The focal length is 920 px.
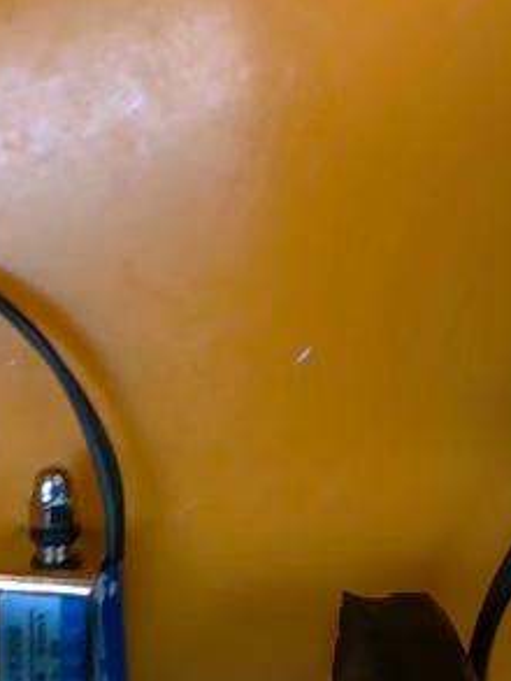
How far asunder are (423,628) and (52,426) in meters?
0.049

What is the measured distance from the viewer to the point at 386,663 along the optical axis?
0.309 feet

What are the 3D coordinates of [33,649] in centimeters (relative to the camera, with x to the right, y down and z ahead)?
(-2.5, 3.4, 10.6)

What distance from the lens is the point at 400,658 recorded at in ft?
0.312

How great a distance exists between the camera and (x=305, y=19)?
0.342 feet

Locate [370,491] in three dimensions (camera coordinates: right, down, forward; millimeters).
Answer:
(13, 17, 114)

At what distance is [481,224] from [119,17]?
4.9 centimetres

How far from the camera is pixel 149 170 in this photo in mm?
109

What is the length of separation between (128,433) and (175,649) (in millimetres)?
28

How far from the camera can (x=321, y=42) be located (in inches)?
4.12

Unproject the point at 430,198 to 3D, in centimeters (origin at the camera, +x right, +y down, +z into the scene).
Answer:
(2.0, -1.6, 10.7)

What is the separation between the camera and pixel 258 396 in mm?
113

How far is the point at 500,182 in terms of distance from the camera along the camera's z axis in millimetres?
106

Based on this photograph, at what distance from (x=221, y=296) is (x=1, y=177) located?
31mm

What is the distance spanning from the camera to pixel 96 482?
11.7 centimetres

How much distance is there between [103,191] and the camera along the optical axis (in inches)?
4.33

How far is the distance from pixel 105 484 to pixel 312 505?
0.082ft

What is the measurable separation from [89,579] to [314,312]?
0.040 meters
